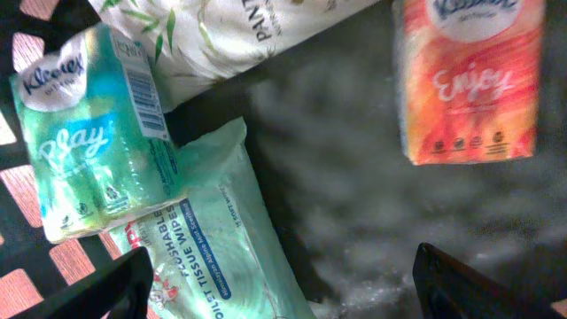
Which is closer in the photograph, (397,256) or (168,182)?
(168,182)

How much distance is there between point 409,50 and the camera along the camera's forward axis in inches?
4.68

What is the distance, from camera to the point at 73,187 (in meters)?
0.107

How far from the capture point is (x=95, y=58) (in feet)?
0.343

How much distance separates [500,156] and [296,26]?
103 millimetres

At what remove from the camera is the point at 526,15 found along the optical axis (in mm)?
111

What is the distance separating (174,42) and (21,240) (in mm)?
156

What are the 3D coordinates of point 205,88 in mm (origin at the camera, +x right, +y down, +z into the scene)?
(-40, -36, 145)

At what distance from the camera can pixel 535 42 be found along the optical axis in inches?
4.45

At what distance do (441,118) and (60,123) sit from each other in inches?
5.95

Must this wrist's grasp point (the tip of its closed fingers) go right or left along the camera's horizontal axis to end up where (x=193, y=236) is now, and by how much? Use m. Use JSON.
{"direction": "left", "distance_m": 0.040}

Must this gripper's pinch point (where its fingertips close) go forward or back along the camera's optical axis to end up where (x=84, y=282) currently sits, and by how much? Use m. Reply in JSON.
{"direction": "back", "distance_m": 0.027}

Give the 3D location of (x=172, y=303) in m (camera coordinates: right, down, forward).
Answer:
(-0.052, 0.067, 0.133)

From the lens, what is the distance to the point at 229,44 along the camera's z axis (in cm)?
11.6

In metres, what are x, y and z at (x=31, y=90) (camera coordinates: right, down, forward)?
(-0.096, -0.026, 0.108)

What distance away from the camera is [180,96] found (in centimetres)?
14.5

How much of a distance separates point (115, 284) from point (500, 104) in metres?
0.152

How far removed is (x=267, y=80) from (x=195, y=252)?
8.9cm

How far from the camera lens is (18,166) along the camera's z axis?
152 millimetres

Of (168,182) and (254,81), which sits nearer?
(168,182)

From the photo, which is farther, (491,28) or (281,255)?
(281,255)

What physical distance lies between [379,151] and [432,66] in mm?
48

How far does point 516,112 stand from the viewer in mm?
119

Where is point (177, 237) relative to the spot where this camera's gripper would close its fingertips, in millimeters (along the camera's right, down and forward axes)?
(-47, 1, 34)

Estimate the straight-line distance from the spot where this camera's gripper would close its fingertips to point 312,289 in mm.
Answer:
85
